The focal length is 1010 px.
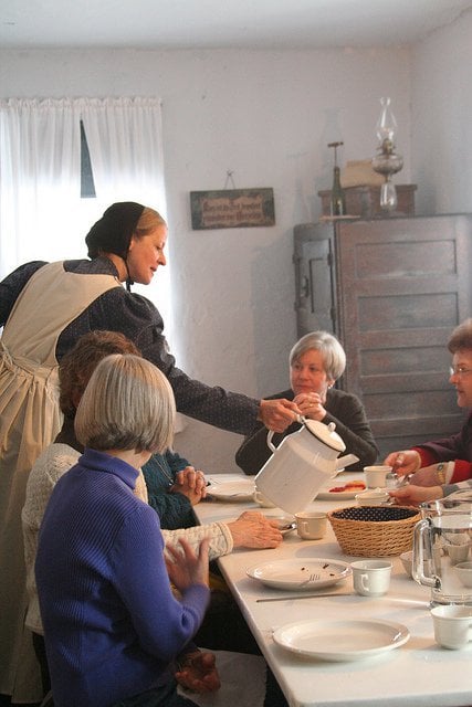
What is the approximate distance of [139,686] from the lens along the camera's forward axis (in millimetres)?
1687

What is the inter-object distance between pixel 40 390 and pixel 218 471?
105 inches

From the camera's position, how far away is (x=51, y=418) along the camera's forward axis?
2725 millimetres

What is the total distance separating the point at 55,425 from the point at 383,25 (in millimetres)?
3055

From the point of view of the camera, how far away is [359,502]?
2.57 metres

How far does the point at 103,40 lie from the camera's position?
4.93m

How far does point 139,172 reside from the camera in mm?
5094

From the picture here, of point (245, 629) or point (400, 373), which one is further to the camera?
point (400, 373)

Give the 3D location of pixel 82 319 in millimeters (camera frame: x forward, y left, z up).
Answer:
(2723, 416, 91)

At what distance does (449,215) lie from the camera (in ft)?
15.0

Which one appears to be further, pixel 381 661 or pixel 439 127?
pixel 439 127

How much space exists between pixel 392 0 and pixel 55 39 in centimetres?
161

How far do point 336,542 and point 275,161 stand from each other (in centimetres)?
330

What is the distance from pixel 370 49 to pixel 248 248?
124 cm

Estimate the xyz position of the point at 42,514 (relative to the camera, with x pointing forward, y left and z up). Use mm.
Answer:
(2072, 398, -331)

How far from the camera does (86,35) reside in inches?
190

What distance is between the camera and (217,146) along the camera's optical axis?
5207mm

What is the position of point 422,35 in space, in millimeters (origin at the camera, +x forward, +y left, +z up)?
(5133, -953, 1621)

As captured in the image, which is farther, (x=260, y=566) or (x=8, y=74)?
(x=8, y=74)

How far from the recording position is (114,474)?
5.57ft

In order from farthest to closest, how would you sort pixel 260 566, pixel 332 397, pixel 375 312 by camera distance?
1. pixel 375 312
2. pixel 332 397
3. pixel 260 566

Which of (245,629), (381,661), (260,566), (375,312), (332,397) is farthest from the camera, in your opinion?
(375,312)

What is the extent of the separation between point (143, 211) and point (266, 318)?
243 centimetres
